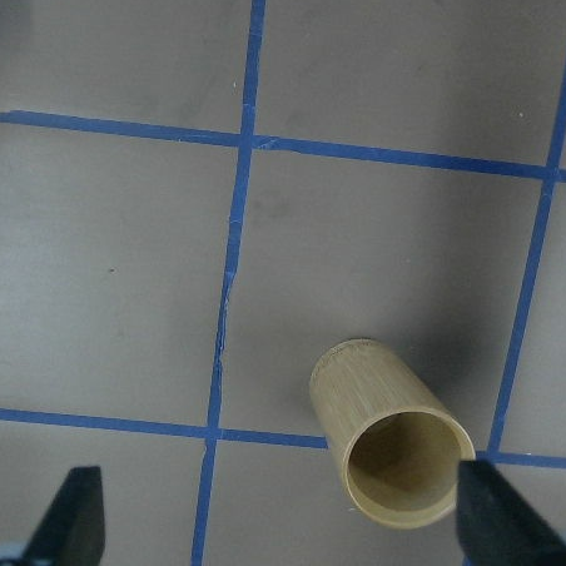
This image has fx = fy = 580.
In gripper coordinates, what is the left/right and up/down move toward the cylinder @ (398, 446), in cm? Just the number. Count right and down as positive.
(11.1, 10.7)
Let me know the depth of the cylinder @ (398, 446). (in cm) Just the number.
43.4
